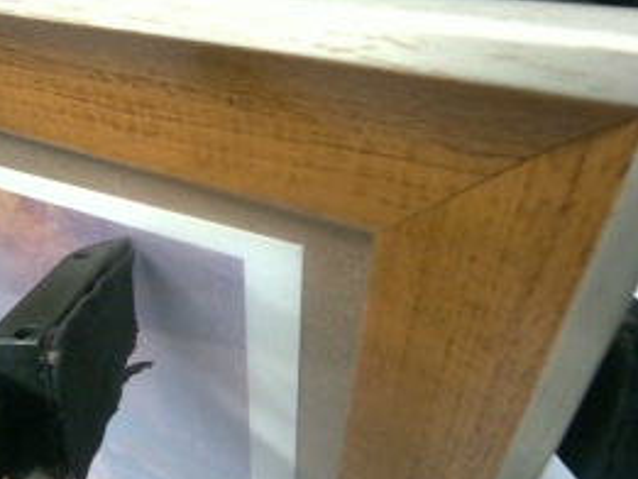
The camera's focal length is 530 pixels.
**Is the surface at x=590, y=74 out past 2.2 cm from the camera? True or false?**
True.

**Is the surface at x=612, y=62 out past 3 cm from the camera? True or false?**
True.

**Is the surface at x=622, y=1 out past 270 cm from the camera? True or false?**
False.

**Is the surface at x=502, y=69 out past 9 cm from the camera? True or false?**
False.

